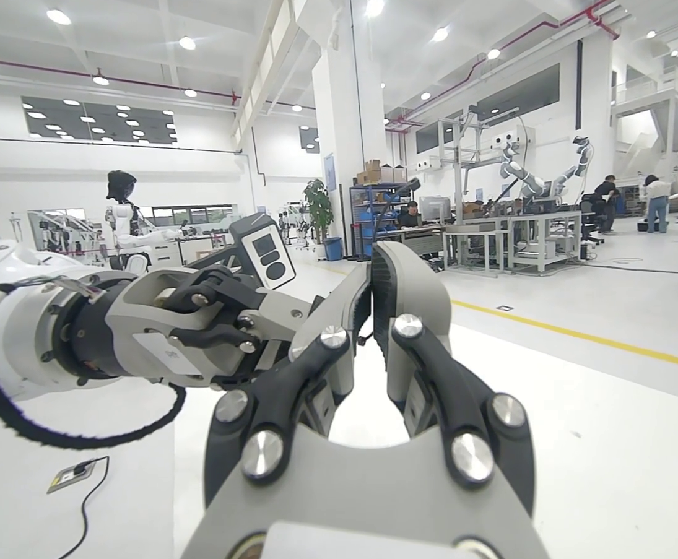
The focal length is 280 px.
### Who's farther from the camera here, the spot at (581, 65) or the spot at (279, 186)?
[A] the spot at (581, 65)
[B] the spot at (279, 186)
[B]

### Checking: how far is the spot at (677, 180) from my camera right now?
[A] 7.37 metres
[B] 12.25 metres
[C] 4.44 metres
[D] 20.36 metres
[C]

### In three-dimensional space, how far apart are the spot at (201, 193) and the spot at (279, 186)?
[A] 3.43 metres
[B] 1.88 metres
[B]

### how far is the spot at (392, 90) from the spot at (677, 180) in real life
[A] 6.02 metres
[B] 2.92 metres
[A]

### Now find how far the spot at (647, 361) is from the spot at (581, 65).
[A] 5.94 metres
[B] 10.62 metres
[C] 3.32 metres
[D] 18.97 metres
[A]

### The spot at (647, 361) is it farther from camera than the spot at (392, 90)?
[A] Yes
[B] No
[B]

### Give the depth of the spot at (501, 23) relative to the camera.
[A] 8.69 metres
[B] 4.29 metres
[B]

